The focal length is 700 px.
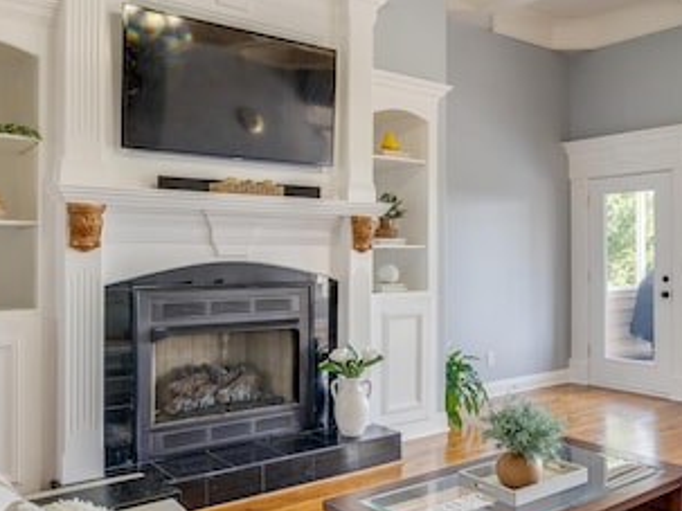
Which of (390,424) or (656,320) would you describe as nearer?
(390,424)

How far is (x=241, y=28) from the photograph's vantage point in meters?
4.19

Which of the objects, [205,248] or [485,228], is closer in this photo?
[205,248]

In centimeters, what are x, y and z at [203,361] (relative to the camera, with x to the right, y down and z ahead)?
(-76, 61, 420)

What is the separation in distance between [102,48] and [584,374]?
199 inches

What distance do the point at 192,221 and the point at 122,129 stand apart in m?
0.59

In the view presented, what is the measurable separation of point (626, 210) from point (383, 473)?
3.71 meters

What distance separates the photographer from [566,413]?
541 cm

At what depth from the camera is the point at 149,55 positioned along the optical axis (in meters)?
3.85

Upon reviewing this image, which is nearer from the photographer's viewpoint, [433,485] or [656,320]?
[433,485]

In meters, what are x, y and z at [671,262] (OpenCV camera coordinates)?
(2.96, 0.06, 5.89)

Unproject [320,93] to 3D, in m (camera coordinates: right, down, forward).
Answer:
(-0.10, -1.00, 4.40)

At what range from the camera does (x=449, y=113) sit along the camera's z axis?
19.7 feet

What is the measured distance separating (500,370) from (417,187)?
216 cm

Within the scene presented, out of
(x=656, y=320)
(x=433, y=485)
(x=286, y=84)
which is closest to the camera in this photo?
(x=433, y=485)

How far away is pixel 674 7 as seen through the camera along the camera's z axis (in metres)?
5.63

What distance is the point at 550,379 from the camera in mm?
6523

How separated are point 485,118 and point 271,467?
12.4 ft

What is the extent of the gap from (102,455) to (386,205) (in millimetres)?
2149

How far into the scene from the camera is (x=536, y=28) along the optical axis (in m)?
6.34

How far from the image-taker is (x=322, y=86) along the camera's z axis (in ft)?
14.4

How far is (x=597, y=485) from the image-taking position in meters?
2.37

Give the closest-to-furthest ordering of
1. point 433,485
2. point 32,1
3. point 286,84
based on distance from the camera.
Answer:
point 433,485 → point 32,1 → point 286,84
